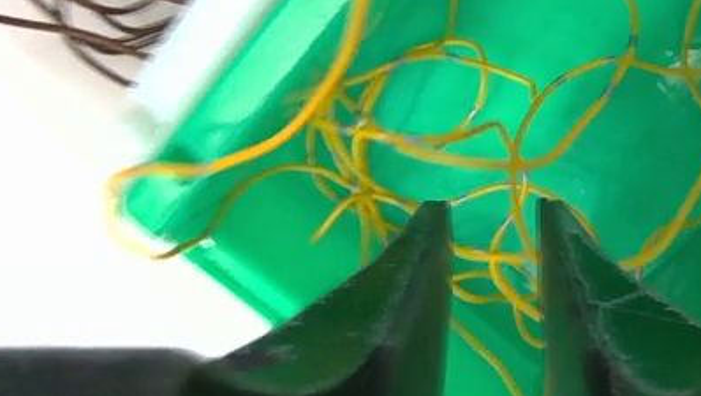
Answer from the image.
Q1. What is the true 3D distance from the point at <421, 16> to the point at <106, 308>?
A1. I'd say 151 mm.

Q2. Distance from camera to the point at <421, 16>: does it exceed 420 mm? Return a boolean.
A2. false

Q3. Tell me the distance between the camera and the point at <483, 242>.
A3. About 216 mm from the camera.

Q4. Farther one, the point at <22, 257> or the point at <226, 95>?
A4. The point at <22, 257> is deeper.

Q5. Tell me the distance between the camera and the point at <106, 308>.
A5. It's about 273 mm away.

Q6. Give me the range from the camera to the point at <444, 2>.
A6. It's 189 mm away.

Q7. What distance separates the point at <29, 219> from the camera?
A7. Estimated at 267 mm.

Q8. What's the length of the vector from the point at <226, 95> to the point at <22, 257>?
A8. About 164 mm.

